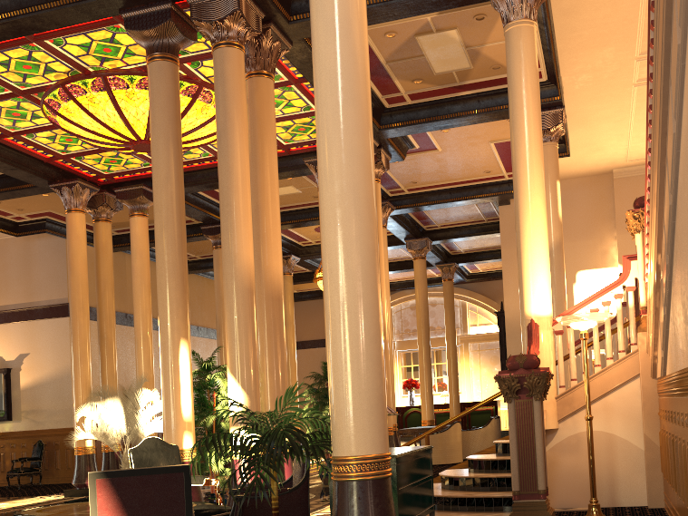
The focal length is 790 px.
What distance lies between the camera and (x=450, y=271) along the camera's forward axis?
2559 centimetres

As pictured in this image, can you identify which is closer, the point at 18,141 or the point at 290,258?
the point at 18,141

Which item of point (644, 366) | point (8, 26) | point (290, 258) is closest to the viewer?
point (644, 366)

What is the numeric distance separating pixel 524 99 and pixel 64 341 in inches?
553

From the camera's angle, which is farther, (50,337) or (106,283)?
(50,337)

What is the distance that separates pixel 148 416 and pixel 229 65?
7.94 metres

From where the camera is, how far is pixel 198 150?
15.1 meters

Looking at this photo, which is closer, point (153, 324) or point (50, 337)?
point (50, 337)

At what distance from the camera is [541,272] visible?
8.59 m

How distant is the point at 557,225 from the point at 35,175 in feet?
30.8

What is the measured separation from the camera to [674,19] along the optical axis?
4.82m

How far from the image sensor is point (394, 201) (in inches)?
739

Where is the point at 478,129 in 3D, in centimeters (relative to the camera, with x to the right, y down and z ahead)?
(242, -229, 1476)

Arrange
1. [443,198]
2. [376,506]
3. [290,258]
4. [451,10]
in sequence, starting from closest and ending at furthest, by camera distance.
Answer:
[376,506]
[451,10]
[443,198]
[290,258]

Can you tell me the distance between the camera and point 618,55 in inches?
486

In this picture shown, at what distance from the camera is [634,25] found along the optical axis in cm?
1143

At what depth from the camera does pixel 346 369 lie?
4641 millimetres

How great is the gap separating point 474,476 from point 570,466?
1382 millimetres

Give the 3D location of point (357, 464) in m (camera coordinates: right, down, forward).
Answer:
(0.10, 1.21, 4.52)

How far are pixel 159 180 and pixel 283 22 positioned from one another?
2444 millimetres

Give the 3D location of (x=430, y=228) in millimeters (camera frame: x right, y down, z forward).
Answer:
(2384, -796, 22091)

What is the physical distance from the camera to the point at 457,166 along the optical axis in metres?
16.8

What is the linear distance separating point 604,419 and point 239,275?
4.29m
